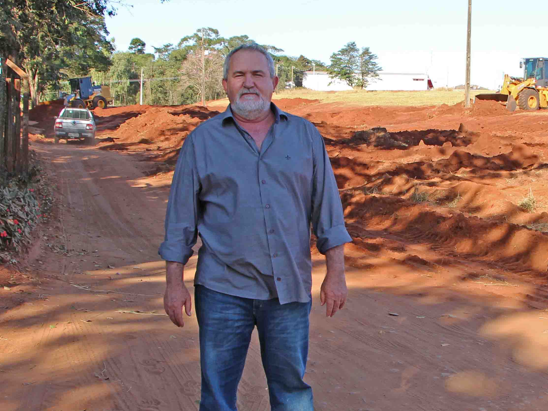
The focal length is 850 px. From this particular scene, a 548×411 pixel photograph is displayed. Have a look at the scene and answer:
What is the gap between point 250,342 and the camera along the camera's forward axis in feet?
16.8

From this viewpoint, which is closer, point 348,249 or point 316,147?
point 316,147

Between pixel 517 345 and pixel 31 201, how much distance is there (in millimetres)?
7041

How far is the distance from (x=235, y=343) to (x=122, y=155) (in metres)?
22.3

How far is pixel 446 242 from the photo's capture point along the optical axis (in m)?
11.1

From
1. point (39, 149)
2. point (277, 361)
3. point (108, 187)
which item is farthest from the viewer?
point (39, 149)

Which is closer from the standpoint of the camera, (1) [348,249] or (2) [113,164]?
(1) [348,249]

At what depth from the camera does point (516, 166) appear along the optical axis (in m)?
18.1

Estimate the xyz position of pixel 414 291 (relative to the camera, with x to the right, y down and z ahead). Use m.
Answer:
(1.36, 0.83, 8.14)

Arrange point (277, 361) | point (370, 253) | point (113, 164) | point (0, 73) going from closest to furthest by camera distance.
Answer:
point (277, 361) < point (370, 253) < point (0, 73) < point (113, 164)

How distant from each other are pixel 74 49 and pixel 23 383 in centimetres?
2866

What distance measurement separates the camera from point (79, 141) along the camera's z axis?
32.1 meters

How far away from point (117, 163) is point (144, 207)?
340 inches

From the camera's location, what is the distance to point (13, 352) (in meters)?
5.90

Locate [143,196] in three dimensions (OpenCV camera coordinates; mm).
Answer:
(-2316, -147, 16002)

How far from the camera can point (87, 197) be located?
15.7 metres

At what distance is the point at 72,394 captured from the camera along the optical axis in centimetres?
512

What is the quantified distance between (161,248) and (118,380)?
1.95 metres

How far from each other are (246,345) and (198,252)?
0.49 metres

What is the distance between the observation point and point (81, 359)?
5727 millimetres

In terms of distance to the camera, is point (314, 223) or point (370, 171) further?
point (370, 171)

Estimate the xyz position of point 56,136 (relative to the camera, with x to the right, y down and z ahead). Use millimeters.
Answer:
(-7567, -2402, 31784)

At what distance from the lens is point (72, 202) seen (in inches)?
592
